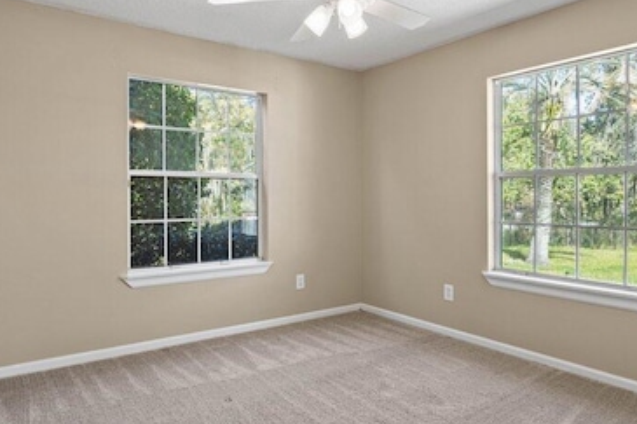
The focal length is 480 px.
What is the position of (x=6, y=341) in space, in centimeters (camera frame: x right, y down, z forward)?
(-205, 84, 303)

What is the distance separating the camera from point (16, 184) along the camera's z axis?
10.1ft

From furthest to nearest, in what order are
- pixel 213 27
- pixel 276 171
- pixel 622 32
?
pixel 276 171
pixel 213 27
pixel 622 32

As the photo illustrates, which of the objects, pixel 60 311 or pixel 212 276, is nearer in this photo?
pixel 60 311

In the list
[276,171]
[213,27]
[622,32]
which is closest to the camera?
[622,32]

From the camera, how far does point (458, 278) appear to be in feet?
13.1

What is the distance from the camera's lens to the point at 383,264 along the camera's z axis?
473 cm

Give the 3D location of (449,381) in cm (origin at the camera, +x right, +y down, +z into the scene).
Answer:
(83, 108, 312)

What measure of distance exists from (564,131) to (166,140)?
2.94m

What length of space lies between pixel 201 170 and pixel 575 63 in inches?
112

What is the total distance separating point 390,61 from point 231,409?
3374mm

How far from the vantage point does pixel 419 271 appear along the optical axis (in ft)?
14.2

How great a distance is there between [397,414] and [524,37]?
2.72 m

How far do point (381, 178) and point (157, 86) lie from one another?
2238 mm

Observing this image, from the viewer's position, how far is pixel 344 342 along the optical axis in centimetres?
389

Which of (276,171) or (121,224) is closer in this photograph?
(121,224)

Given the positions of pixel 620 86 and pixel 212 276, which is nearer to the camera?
pixel 620 86

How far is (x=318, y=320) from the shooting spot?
179 inches

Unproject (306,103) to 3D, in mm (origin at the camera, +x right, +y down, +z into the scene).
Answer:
(-128, -1032, 4539)

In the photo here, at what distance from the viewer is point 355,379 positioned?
10.3 feet

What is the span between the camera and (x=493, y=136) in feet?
12.4

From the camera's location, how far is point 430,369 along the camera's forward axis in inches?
131

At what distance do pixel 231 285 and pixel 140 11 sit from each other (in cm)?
223
